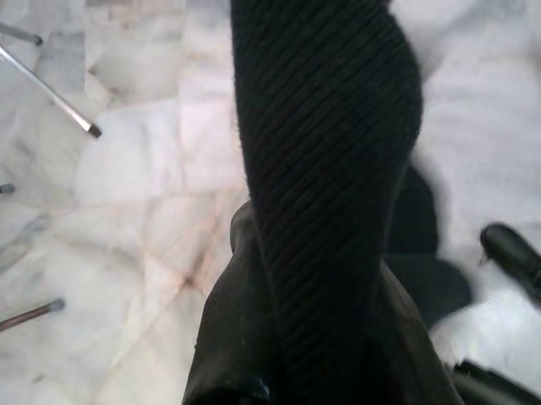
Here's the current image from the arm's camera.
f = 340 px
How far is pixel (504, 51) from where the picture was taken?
About 75.5 centimeters.
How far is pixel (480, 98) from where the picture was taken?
About 74.7 centimeters.
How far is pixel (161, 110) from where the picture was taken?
About 93.8 centimeters.
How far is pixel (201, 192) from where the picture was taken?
About 86.2 centimeters.
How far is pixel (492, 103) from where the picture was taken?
About 73.6 centimeters.
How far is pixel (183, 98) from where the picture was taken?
About 93.0 centimeters.
